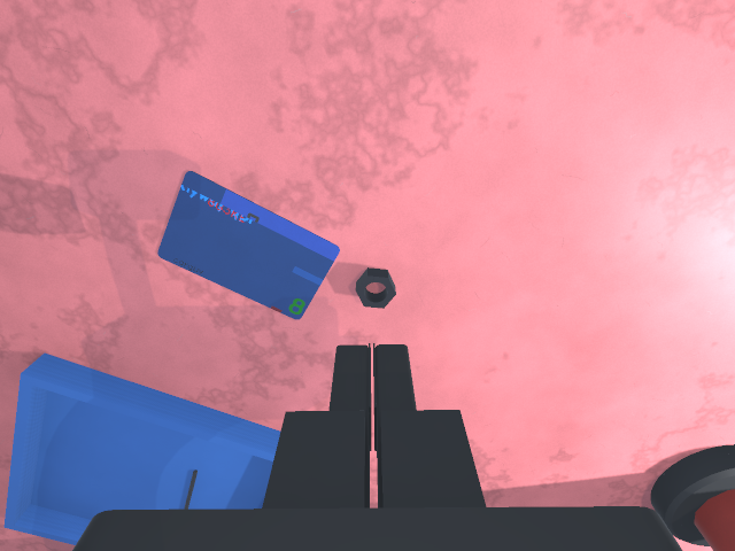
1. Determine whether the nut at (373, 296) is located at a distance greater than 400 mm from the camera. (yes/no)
no
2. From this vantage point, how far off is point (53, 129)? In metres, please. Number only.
0.190
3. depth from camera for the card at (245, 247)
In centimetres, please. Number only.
21.6
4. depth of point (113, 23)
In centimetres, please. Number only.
17.1
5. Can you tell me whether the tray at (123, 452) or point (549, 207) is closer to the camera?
point (549, 207)
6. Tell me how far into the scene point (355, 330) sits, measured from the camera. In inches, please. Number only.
9.5
